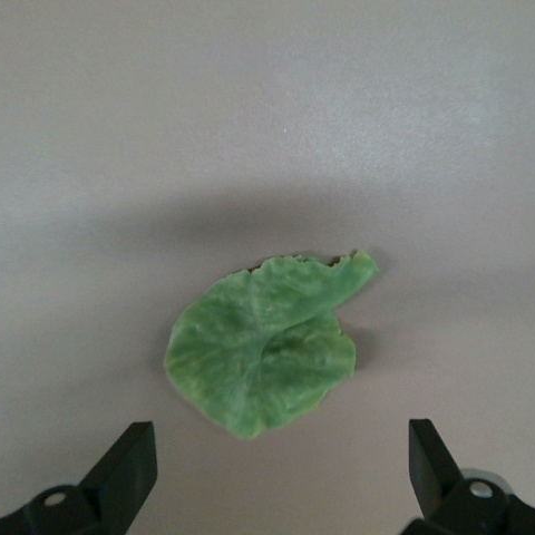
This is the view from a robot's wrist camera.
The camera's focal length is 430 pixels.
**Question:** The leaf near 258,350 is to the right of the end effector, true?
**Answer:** No.

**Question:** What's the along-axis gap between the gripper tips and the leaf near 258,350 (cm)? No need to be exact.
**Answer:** About 11 cm.

